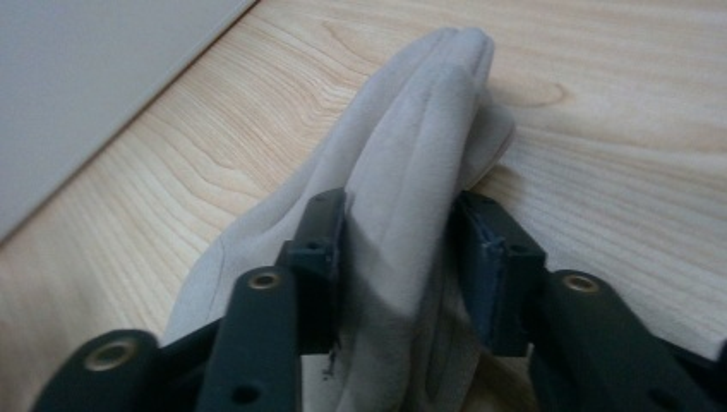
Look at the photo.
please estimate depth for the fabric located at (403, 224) 3.5 inches
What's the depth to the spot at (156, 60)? 8.9 inches
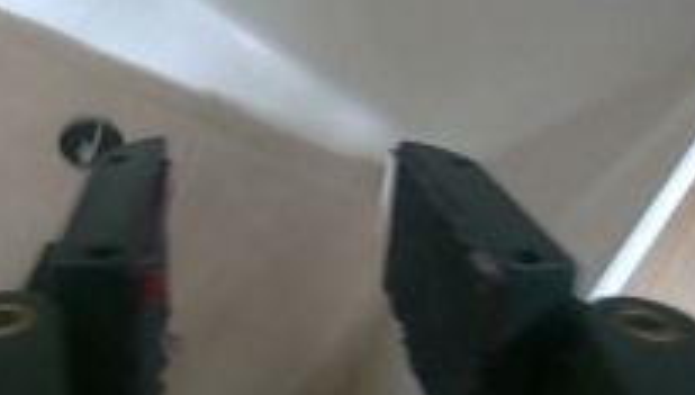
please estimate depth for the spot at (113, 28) 8.3 inches
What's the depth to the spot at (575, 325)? 3.1 inches
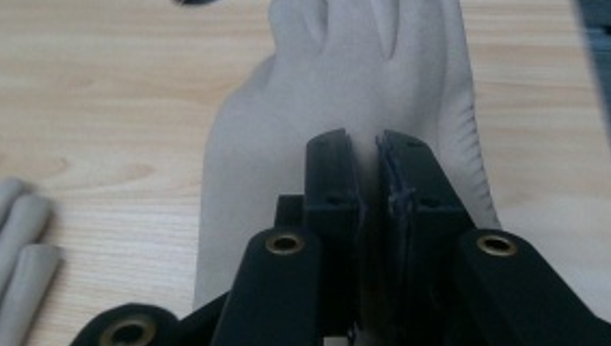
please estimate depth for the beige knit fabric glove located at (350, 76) 5.3 inches
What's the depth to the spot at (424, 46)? 5.4 inches
